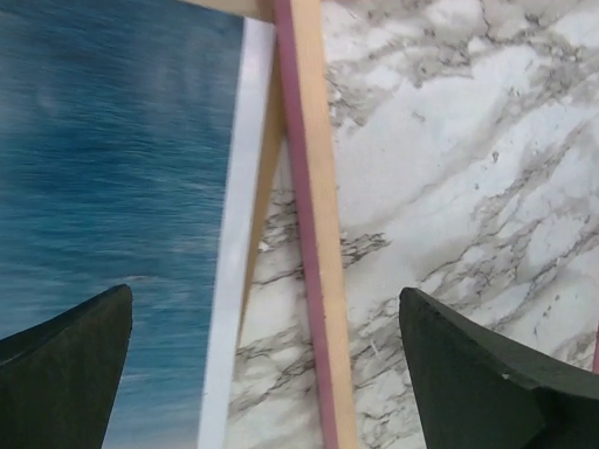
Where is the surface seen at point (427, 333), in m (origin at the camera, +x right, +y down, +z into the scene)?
(0.034, 0.029, 0.121)

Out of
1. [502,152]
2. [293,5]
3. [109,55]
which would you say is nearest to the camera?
[109,55]

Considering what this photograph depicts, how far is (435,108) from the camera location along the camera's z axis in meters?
0.298

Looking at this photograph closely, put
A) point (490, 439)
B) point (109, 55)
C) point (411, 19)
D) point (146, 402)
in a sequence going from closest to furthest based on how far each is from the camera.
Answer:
point (490, 439) < point (109, 55) < point (146, 402) < point (411, 19)

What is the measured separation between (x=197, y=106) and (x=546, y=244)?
313mm

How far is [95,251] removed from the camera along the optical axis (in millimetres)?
219

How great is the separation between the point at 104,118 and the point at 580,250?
1.321 feet

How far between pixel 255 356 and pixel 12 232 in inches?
5.99

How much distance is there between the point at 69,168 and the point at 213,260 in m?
0.085

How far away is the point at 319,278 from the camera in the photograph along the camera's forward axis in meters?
0.276

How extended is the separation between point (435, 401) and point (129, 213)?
0.549 ft

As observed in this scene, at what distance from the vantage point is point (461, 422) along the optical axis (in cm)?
9.8

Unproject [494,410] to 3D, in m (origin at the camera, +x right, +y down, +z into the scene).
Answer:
(0.035, 0.034, 0.083)

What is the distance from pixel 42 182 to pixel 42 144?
0.017 m

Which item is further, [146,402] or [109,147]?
[146,402]

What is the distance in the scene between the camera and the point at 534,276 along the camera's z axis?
0.390 m

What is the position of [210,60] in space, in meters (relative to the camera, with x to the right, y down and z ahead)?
(-0.043, -0.079, 0.222)

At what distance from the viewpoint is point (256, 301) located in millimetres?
272

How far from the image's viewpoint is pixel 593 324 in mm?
453

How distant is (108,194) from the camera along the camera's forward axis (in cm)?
21.6

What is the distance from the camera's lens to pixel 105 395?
12.4 centimetres

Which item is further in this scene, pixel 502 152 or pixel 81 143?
pixel 502 152

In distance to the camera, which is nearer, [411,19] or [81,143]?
[81,143]
